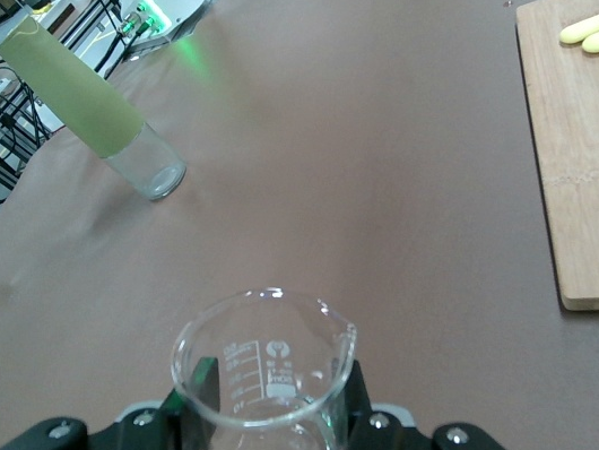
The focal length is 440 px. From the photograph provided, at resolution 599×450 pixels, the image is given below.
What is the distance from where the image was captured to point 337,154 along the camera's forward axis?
45.8 centimetres

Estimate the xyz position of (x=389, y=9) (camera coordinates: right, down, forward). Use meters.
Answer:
(0.123, -0.293, 0.589)

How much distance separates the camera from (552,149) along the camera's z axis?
12.54 inches

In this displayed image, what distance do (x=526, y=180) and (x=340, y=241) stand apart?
0.156 meters

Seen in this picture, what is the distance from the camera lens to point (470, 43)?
1.524 ft

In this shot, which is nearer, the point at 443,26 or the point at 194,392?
the point at 194,392

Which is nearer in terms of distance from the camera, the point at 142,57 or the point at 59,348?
the point at 59,348

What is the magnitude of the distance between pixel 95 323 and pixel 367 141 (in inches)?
13.94

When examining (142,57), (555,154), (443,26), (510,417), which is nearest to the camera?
(510,417)

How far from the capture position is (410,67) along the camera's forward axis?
48.9 cm

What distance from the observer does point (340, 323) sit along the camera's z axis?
0.723ft

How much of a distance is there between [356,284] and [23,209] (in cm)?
68.4

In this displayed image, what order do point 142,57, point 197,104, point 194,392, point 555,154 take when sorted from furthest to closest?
point 142,57, point 197,104, point 555,154, point 194,392

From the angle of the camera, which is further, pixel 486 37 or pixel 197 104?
pixel 197 104

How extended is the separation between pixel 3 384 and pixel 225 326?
17.24 inches

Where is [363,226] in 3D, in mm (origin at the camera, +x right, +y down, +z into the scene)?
(56, 1, 384)

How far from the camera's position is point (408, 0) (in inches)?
22.87

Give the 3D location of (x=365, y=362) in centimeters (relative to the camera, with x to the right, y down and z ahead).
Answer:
(4.7, 9.7, 30.9)

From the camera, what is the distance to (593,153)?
301 mm

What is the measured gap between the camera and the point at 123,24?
3.164 feet

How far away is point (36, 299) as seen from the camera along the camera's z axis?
0.572 meters

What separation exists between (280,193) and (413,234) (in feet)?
0.531

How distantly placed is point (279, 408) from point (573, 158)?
269 mm
